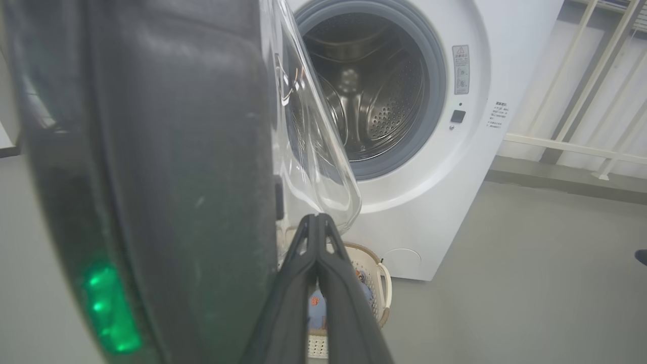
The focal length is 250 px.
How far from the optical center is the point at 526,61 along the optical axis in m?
0.394

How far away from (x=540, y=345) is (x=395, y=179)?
53.1 centimetres

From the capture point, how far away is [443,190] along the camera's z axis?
1.727ft

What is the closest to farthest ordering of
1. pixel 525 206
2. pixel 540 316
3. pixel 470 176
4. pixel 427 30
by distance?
pixel 427 30 → pixel 470 176 → pixel 540 316 → pixel 525 206

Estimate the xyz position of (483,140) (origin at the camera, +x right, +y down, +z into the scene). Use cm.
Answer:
(30.5, -6.8, 46.6)

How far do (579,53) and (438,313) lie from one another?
1370mm

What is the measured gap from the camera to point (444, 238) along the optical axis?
23.20 inches

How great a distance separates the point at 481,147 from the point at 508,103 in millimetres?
88

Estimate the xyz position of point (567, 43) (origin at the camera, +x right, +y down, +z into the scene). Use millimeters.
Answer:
(1118, -605, 1072)

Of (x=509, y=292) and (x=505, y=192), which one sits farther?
(x=505, y=192)

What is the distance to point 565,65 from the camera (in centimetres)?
110.1

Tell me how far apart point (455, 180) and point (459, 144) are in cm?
7.4

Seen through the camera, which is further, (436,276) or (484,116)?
(436,276)

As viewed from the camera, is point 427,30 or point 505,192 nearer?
point 427,30

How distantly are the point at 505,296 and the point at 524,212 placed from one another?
0.569 m

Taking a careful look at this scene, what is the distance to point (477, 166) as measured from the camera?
493mm

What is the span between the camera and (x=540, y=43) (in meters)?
0.379

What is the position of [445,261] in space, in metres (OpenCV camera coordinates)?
(0.381, 0.262, 0.771)

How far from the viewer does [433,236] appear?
58.9 centimetres

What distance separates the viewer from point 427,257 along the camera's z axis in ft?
2.047

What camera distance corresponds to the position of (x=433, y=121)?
47.4 centimetres

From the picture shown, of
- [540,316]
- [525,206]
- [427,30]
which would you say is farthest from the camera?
[525,206]

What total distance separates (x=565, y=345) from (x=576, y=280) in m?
0.295
